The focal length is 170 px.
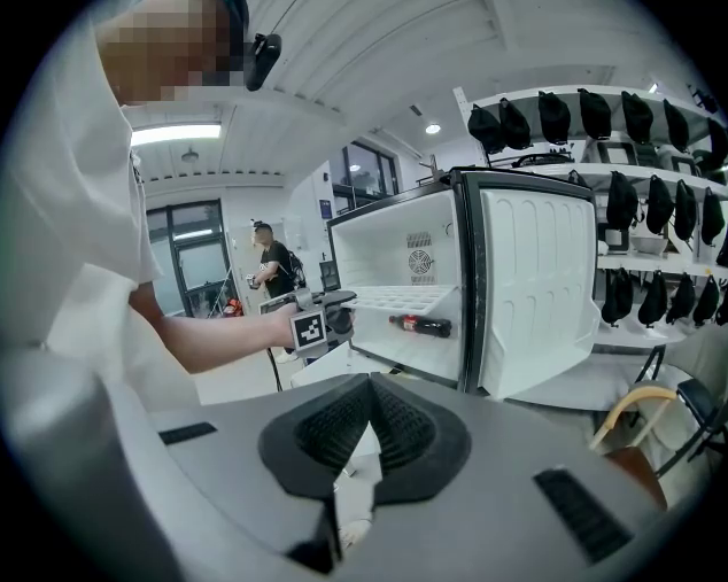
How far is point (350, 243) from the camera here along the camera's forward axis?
1.853 ft

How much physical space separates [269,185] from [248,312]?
226.0 cm

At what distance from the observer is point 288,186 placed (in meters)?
2.905

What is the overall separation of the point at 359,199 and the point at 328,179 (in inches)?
43.97

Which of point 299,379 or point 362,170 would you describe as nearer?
point 299,379

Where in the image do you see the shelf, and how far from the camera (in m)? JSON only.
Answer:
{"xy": [401, 299], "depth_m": 0.310}

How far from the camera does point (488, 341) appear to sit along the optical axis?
260mm

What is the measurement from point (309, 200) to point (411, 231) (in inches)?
135.69

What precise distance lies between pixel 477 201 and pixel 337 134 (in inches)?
99.94

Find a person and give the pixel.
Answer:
(273,268)

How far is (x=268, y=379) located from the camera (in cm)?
173.1

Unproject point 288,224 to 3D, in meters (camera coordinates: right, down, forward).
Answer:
(-1.351, -1.190, 2.885)

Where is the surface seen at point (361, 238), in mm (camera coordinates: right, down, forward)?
(-10, -185, 595)

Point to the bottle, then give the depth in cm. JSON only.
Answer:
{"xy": [419, 325], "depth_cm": 56.6}

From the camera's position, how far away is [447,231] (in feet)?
1.537

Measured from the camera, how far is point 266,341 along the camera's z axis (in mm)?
242

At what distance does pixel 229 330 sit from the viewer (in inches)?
8.95

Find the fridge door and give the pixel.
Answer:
[537,285]

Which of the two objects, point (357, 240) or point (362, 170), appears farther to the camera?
point (362, 170)

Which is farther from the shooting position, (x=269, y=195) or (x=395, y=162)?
(x=395, y=162)

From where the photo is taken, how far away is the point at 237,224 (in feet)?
7.981
